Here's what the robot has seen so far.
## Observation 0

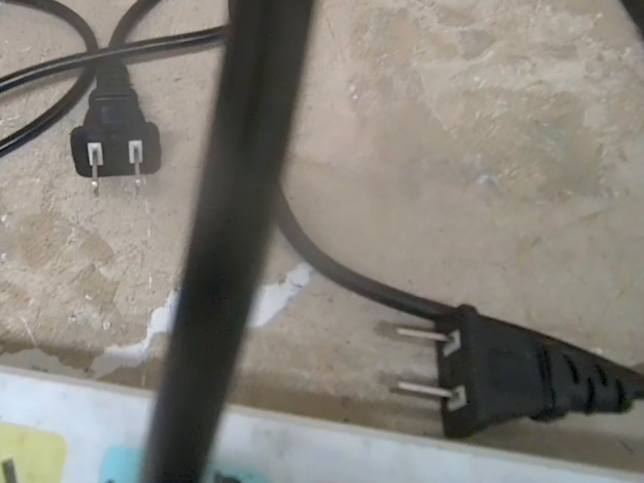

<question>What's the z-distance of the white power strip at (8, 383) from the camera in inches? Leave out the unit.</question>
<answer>4.5</answer>
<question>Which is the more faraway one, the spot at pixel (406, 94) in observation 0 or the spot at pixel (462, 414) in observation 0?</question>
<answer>spot at pixel (406, 94) in observation 0</answer>
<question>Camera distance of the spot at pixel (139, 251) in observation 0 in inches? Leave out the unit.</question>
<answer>6.5</answer>
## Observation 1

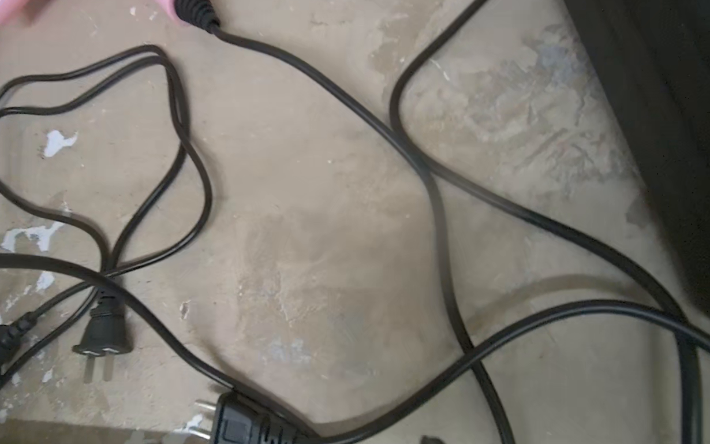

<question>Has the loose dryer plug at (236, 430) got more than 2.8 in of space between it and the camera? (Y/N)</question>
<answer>Y</answer>
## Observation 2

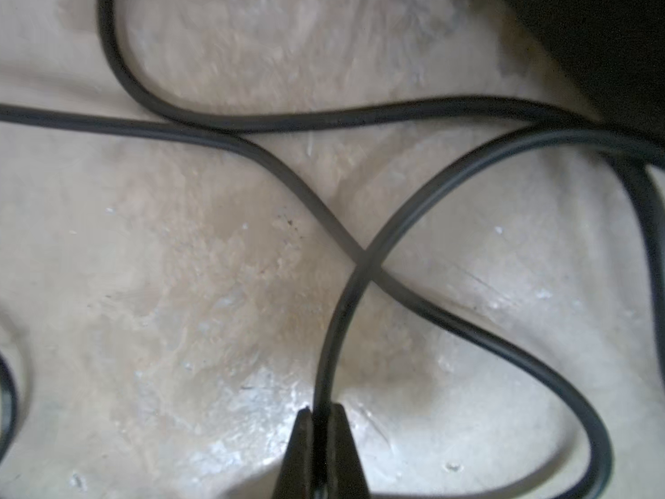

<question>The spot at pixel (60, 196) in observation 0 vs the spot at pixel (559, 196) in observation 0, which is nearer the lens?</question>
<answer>spot at pixel (60, 196) in observation 0</answer>
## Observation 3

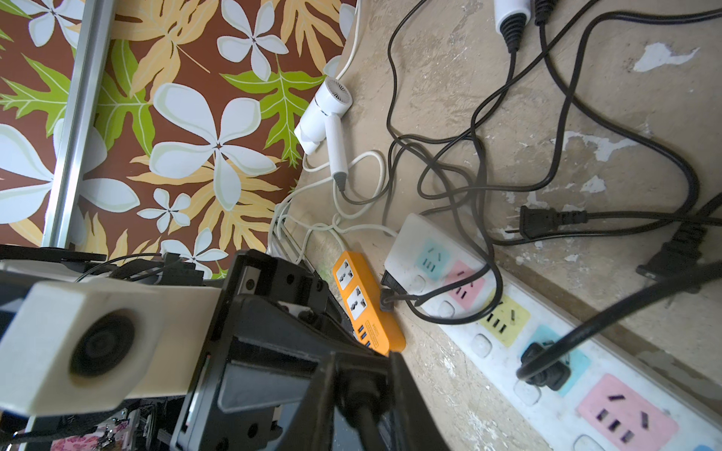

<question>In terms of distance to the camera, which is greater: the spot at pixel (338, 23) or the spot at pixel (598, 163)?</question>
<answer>spot at pixel (338, 23)</answer>
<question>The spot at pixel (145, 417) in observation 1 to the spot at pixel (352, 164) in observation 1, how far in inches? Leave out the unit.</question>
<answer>6.8</answer>
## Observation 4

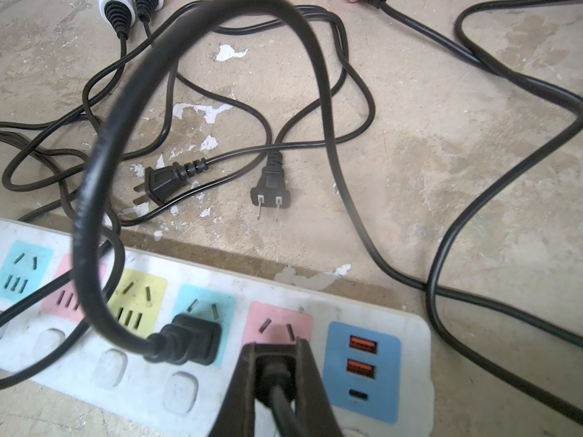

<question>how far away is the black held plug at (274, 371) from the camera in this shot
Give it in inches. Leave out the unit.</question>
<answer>3.2</answer>
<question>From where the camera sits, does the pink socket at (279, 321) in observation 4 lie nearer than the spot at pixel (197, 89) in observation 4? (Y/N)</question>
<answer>Y</answer>
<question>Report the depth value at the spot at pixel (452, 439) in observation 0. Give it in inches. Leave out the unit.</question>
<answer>6.4</answer>
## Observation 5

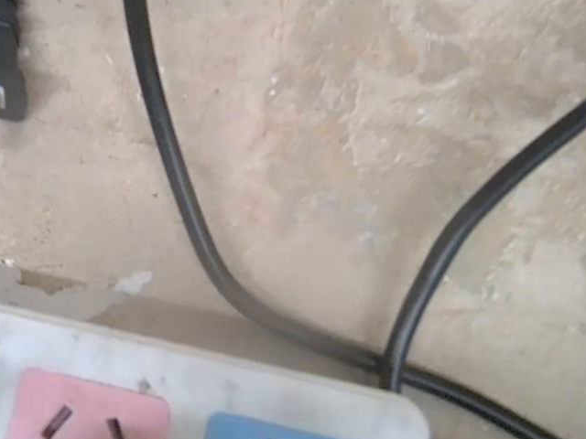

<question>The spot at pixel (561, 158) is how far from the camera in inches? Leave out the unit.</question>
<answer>8.3</answer>
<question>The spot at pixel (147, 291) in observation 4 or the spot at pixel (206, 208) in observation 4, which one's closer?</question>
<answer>spot at pixel (147, 291) in observation 4</answer>
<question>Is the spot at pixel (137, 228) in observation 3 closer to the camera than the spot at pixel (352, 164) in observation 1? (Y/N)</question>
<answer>N</answer>
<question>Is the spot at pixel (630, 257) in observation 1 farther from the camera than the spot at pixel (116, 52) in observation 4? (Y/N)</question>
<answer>N</answer>
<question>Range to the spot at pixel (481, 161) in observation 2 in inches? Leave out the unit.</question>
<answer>3.6</answer>
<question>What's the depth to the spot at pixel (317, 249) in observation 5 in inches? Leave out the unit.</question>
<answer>7.2</answer>
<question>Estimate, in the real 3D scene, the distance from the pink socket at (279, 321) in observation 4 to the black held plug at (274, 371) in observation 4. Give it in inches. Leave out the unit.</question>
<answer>1.8</answer>
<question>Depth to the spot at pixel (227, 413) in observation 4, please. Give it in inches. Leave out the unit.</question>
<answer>2.4</answer>
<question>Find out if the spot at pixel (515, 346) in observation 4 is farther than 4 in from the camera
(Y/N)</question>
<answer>Y</answer>
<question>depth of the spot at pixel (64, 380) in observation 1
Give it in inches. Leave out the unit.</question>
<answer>8.0</answer>
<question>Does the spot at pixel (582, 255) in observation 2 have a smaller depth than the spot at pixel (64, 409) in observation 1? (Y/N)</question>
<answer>Y</answer>
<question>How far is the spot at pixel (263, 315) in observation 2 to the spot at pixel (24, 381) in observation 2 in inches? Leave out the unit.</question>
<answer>4.3</answer>
